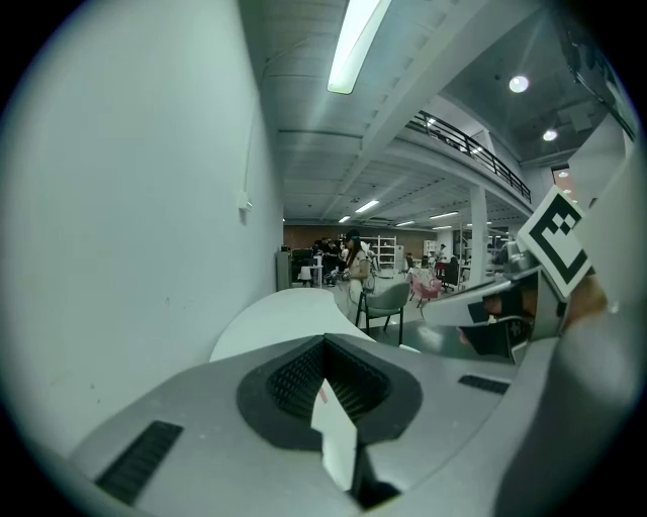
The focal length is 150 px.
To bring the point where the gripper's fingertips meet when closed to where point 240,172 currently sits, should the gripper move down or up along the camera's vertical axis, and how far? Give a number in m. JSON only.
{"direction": "up", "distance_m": 0.517}

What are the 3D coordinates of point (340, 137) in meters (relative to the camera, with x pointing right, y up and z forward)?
(0.245, 1.614, 1.688)

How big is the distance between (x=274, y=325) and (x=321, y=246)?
14.595ft

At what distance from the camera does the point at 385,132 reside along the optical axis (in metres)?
1.306

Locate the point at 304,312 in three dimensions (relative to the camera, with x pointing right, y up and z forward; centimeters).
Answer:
(-8.8, -27.6, 78.2)

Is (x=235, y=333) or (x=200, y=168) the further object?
(x=235, y=333)

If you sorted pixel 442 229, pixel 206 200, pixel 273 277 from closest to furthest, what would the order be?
pixel 206 200, pixel 273 277, pixel 442 229

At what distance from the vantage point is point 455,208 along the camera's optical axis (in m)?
3.933

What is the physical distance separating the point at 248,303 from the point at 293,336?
0.453 m

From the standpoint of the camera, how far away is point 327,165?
2.500 m

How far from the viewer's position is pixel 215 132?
0.401 metres

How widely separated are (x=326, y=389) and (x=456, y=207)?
598.6 centimetres

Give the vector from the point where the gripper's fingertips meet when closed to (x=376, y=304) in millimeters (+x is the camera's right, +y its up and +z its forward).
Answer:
(519, -371, 1280)

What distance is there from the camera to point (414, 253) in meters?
5.040

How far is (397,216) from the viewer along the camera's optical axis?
496.9 centimetres

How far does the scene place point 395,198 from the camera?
162.53 inches

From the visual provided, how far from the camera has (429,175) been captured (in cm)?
254.3

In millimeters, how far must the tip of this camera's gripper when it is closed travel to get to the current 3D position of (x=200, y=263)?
509

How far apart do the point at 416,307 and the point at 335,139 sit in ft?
11.783

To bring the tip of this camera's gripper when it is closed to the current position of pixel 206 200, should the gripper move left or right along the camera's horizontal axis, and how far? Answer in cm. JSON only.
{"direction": "left", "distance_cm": 40.3}

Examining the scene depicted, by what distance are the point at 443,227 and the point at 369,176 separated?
429.4 cm

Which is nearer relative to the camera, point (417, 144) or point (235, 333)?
point (235, 333)

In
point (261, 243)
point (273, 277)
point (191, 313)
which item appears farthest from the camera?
point (273, 277)

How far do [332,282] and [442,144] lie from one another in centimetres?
455.2

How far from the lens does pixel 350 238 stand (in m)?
2.283

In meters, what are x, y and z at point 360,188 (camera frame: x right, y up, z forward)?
(0.960, 1.787, 3.520)

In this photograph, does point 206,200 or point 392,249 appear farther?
point 392,249
